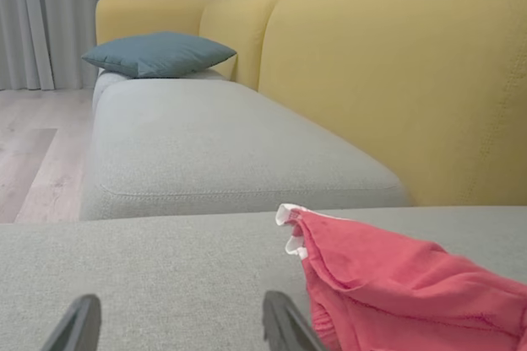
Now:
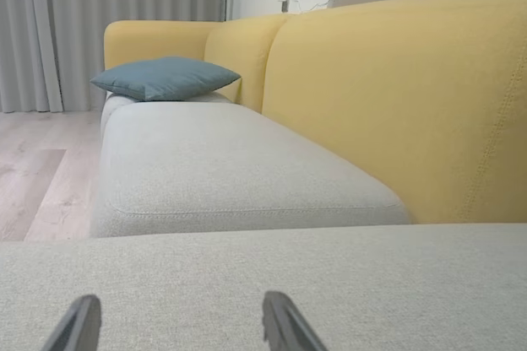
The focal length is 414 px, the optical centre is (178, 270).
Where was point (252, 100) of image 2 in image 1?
[248, 78]
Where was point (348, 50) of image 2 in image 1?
[348, 24]
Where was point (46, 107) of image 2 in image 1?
[36, 85]
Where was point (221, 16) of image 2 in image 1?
out of view
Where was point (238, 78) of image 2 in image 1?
[234, 55]
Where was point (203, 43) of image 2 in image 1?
[197, 18]
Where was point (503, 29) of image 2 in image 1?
[512, 3]
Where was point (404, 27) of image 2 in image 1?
[407, 0]
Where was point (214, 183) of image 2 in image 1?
[208, 163]
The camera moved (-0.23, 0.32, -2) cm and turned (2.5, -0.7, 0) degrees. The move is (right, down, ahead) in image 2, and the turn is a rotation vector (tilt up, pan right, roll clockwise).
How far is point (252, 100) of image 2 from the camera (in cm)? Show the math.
Same point in image 1: (248, 78)
Lens distortion: small
Without the rotation = (248, 78) rotated by (-2.5, 0.7, 0) degrees = (252, 99)
Parallax in y = 99 - 100 = -1 px, too small to triangulate
Depth ≈ 170.2 cm
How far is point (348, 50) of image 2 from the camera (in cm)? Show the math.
Same point in image 1: (348, 24)
Lens distortion: too large to triangulate
Depth ≈ 99.1 cm
